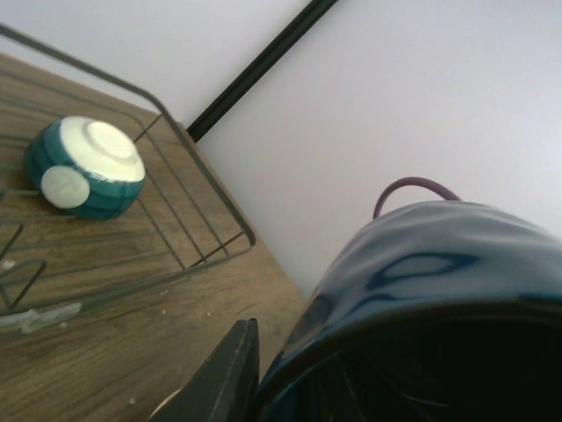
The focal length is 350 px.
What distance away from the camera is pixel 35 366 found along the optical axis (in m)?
0.247

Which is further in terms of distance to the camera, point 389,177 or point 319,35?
point 319,35

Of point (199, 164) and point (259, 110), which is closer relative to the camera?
point (199, 164)

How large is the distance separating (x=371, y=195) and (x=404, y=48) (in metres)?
0.297

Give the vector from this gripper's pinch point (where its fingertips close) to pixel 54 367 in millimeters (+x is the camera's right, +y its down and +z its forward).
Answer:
(-174, 81, 161)

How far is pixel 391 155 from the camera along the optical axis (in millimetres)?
688

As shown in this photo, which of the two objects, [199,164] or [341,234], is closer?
[199,164]

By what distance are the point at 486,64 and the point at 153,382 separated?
0.720 metres

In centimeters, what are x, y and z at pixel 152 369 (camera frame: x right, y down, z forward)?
(-12.4, 14.6, 32.0)

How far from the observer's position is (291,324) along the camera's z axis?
58.7cm

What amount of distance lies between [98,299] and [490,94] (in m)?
0.695

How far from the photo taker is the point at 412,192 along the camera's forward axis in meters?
0.670

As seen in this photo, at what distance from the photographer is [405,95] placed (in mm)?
677

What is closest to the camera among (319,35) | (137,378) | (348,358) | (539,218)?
(348,358)

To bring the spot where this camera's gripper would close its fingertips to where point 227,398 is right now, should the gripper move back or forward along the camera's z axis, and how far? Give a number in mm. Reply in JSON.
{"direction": "back", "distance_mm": 38}

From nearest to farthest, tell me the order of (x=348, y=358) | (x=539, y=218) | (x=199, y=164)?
(x=348, y=358) < (x=199, y=164) < (x=539, y=218)

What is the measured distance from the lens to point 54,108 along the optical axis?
46.3 cm

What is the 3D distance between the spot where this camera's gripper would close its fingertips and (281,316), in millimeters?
497

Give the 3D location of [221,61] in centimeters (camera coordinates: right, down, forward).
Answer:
(-13.0, -31.7, 71.1)

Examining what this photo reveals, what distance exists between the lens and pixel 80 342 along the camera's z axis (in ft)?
0.929

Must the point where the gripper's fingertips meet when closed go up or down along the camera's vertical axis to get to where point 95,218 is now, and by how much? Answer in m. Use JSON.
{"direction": "up", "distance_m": 0.030}

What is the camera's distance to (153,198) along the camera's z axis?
509 mm

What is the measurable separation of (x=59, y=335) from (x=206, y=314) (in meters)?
0.182

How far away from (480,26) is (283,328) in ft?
2.115

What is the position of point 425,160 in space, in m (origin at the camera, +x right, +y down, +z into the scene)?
(0.273, -0.104, 0.664)

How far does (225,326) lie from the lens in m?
0.446

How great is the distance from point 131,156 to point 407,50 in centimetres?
57.4
